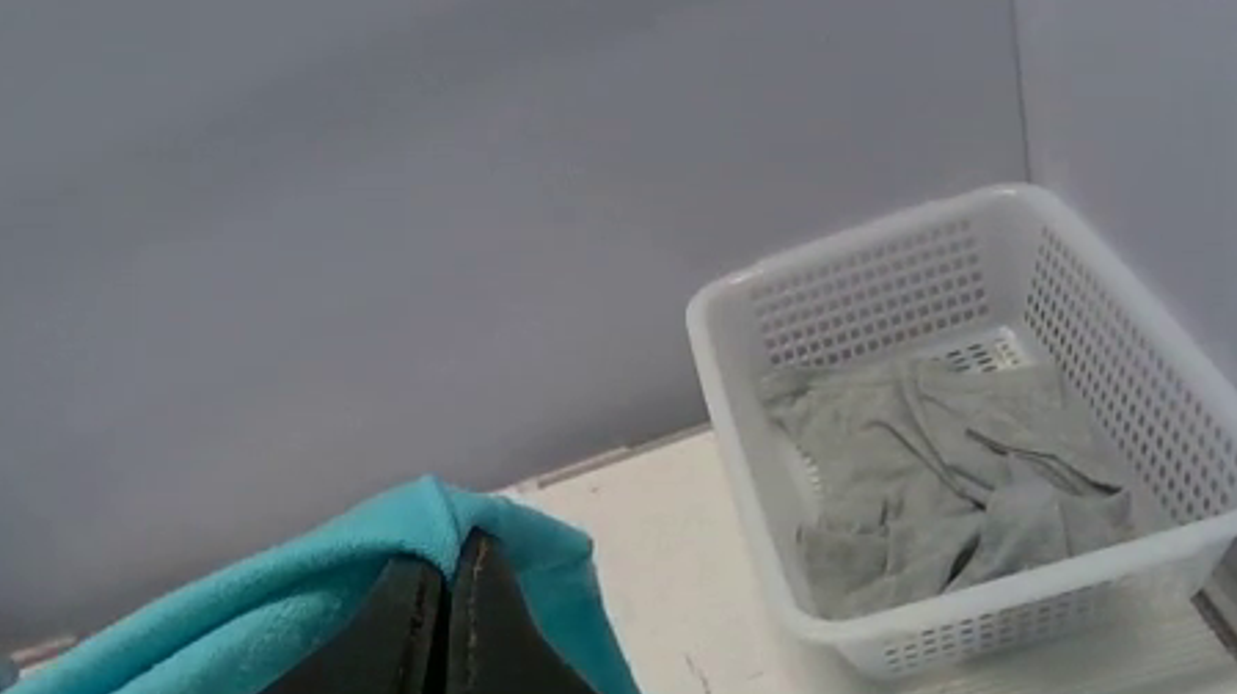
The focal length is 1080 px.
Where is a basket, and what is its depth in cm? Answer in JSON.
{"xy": [990, 276], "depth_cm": 79.0}
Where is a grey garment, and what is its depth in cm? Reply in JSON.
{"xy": [968, 480], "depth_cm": 69.6}
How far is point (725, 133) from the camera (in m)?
0.74
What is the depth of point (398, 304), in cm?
80.5
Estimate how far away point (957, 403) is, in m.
0.75
